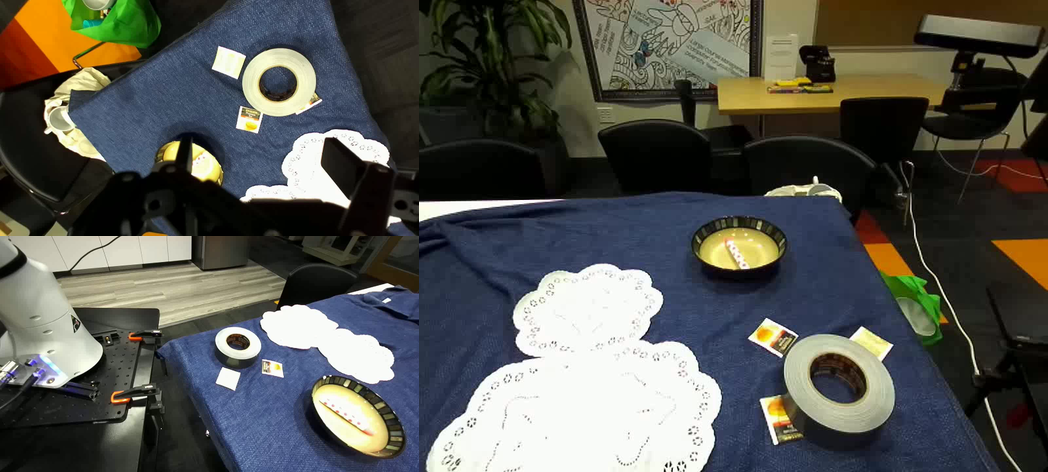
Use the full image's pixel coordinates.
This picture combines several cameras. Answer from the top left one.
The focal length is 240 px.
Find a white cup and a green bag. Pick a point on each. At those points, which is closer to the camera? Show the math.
White cup: pixel (62, 119), depth: about 85.9 cm
Green bag: pixel (137, 29), depth: about 116.3 cm
Compare the depths: 85.9 < 116.3
Answer: white cup
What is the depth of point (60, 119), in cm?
85.4
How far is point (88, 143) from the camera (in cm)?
91.3
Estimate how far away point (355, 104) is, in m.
0.52
